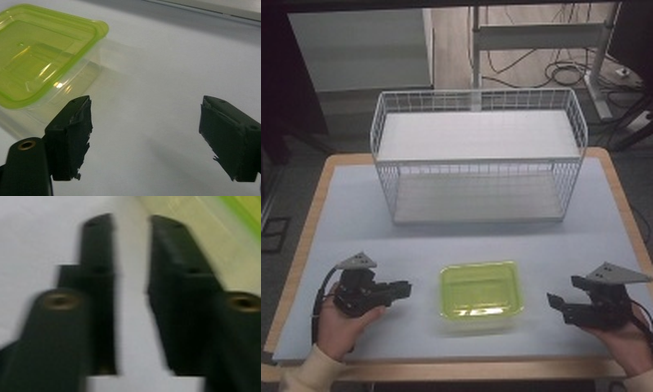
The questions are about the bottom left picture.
1. Tell me how far into the scene the surface at <191, 360> sits, measured from the camera. Use cm. Leave out the unit.
8.6
2. what depth is the surface at <242, 232> at
Use cm. Leave out the unit.
15.0
3. distance camera the surface at <170, 207>
Use cm. Leave out the unit.
20.3
4. What's the depth of the surface at <43, 246> in this frame? Use cm. Leave out the unit.
16.0
5. Find the depth of the surface at <88, 234>. Use cm. Leave out the unit.
10.1
6. distance from camera to the surface at <120, 312>? Use cm. Leave out the unit.
16.5
